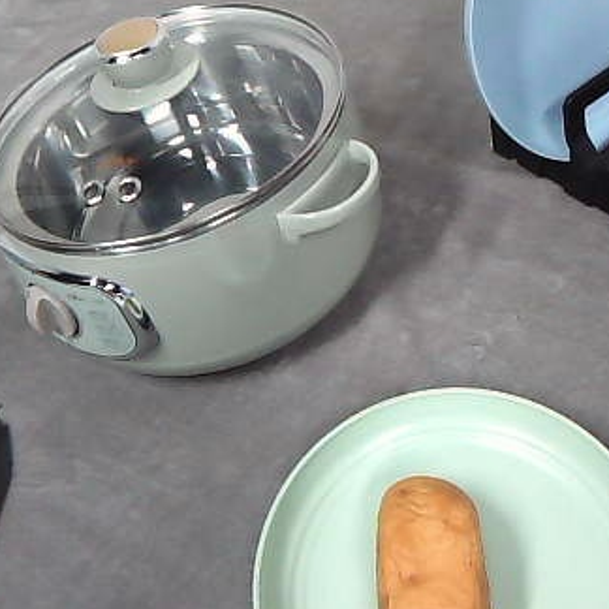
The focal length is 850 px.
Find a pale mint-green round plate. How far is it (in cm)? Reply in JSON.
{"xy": [326, 530], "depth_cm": 45.8}
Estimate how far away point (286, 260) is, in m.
0.494
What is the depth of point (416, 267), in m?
0.589
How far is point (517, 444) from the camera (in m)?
0.469
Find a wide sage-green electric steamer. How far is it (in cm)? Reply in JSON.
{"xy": [196, 241], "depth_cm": 46.4}
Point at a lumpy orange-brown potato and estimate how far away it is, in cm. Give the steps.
Location: (435, 572)
Endpoints: (377, 578), (486, 569)
Size in pixels = √((486 - 377)² + (578 - 569)²) = 109 px
Real size ≈ 5.0 cm
Depth = focal length × real size / size in pixels = 850 × 5.0 / 109 = 39.0 cm
